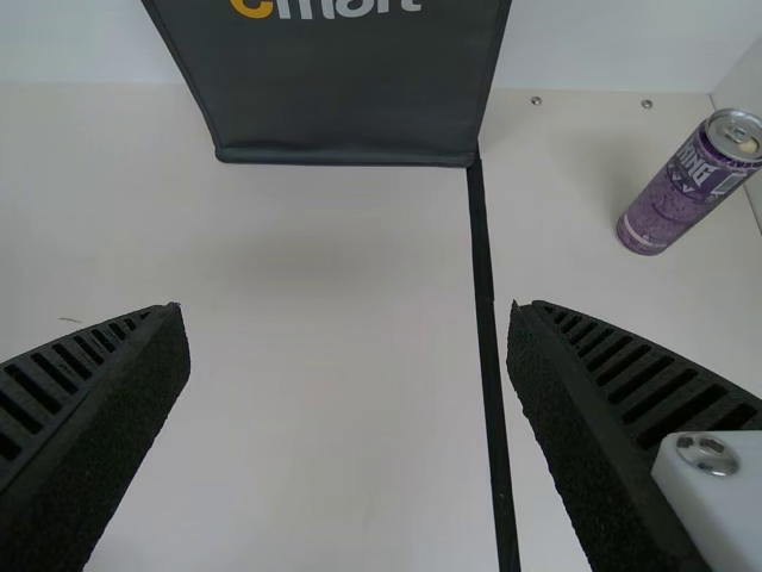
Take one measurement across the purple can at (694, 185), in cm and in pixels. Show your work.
Real span ≈ 5.7 cm
Opposite edges: (671, 158), (714, 208)
Span in pixels = √((714 − 671)² + (208 − 158)²) = 66 px
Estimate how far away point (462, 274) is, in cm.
48.1
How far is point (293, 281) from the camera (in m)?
0.475
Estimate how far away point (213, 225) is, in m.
0.502
